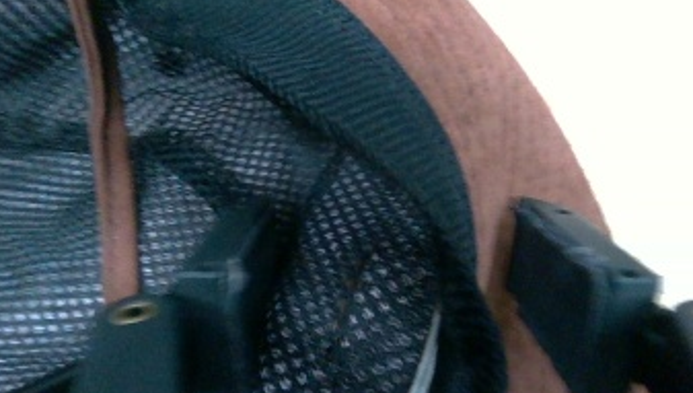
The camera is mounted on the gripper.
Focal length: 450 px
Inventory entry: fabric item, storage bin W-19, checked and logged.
Compute the depth of the brown brim @ (x=519, y=149) in camera coordinates.
Close to 105 mm.
Please verify whether the lens is less than 200 mm from the spot at pixel (x=29, y=196).
yes
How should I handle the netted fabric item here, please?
Gently, without snagging the mesh.
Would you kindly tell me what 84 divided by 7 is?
12
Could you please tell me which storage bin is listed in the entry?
W-19
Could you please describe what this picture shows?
It is a close-up of what looks like a mesh cap with a dark fabric band and a brown curved edge, with dark gripper fingers in view.
